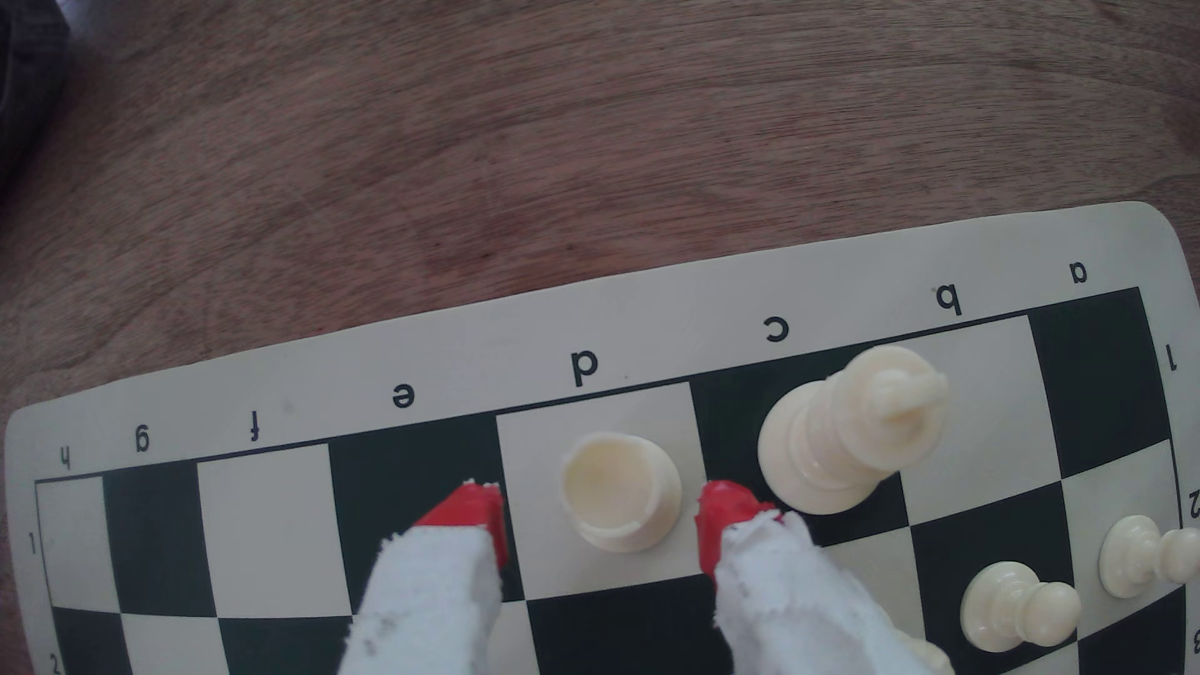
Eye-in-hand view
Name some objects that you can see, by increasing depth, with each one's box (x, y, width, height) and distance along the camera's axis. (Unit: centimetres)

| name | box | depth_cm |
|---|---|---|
| white chess pawn | [758, 346, 191, 168] | 9.5 |
| white chess pawn | [960, 561, 121, 91] | 12.3 |
| white chess pawn | [1099, 515, 101, 83] | 12.4 |
| chess board mat | [5, 202, 1195, 473] | 14.8 |

